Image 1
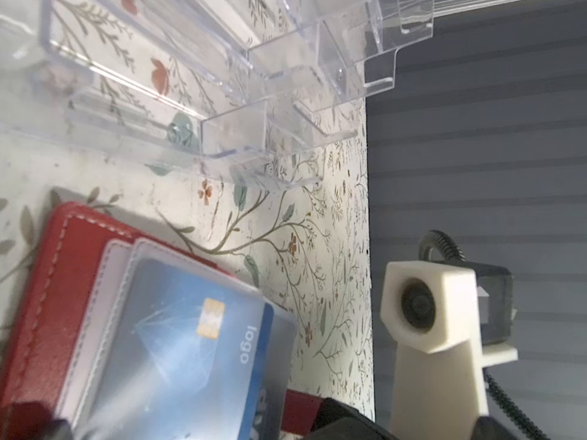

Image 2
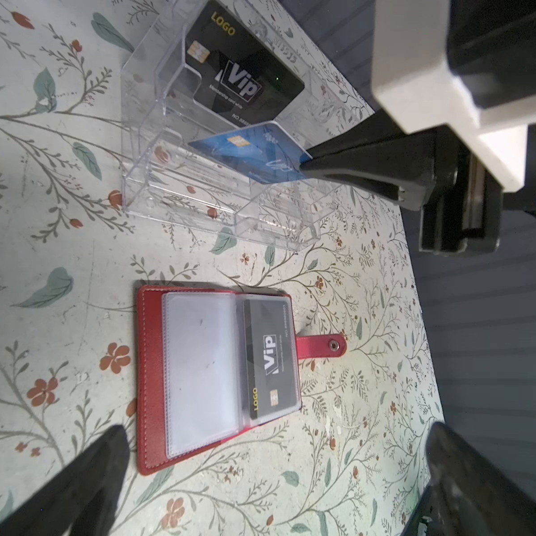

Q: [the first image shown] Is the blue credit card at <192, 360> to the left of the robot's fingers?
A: Yep.
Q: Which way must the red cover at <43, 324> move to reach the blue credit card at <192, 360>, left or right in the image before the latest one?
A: Right.
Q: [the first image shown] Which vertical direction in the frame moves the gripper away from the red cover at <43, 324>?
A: Down.
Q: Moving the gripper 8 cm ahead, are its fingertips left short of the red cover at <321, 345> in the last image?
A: Yep.
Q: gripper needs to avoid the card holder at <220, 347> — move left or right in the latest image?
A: Right.
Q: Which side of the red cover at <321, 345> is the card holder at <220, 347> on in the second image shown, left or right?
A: Left.
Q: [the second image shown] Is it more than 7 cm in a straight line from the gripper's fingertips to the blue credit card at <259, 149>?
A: Yep.
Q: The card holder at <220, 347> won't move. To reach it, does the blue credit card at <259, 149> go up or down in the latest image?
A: Down.
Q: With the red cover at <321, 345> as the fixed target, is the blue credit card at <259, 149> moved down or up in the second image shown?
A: Down.
